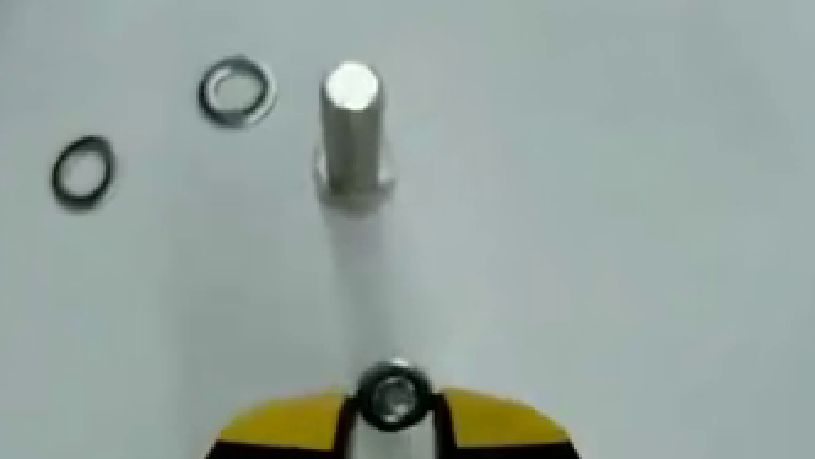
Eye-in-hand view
> To increase the gap between the large washer at (234, 92) and the small washer at (396, 398) by moving only the large washer at (234, 92), do I sweep it left or right in the image?
1: left
2: right
1
> To make the large washer at (234, 92) as far from the camera as the small washer at (396, 398), which way would the large washer at (234, 92) need to move, toward the camera or away from the camera?
1: toward the camera
2: away from the camera
1
> In this photo, which edge of the large washer at (234, 92) faces toward the small washer at (396, 398): right or left?
1: right
2: left
1
> Suppose the large washer at (234, 92) and the large upright bolt at (349, 126) were shifted, keeping their distances from the camera, so it looked straight through both. Which would be in front, the large upright bolt at (349, 126) or the large washer at (234, 92)?
1: the large washer
2: the large upright bolt
2
> In image coordinates where y increases downward, which object has the bigger y value: the large washer at (234, 92) or the small washer at (396, 398)?
1: the large washer
2: the small washer
2
